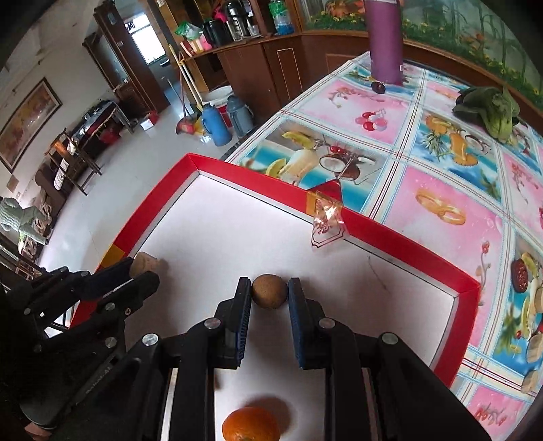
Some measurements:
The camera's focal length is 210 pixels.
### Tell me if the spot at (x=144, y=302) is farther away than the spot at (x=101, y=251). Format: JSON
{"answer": false}

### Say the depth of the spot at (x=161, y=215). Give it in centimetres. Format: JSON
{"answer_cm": 18.2}

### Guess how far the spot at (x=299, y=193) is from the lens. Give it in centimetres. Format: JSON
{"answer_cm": 13.4}

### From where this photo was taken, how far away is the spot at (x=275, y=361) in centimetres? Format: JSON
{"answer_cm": 10.8}

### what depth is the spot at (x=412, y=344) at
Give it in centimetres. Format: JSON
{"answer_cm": 9.3}

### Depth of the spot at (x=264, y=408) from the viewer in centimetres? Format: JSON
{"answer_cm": 9.2}

